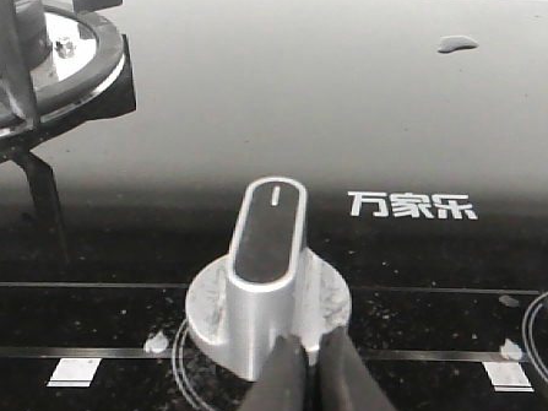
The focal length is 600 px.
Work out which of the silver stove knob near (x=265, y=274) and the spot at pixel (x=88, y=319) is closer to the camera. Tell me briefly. The silver stove knob near (x=265, y=274), I think.
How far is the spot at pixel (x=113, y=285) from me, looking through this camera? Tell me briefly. About 19.2 centimeters.
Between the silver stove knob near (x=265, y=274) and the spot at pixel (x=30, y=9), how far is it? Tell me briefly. Around 22.9 centimeters, point to point.
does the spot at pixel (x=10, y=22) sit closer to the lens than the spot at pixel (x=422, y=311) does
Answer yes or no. no
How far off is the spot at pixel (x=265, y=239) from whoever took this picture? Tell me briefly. Estimated at 14.1 centimeters.
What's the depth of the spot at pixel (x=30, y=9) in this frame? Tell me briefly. Around 29.9 centimeters.
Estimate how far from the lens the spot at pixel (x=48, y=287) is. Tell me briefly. 19.1 centimeters or so.
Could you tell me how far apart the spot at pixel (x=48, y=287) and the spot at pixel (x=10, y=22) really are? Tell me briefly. About 10.7 centimeters apart.
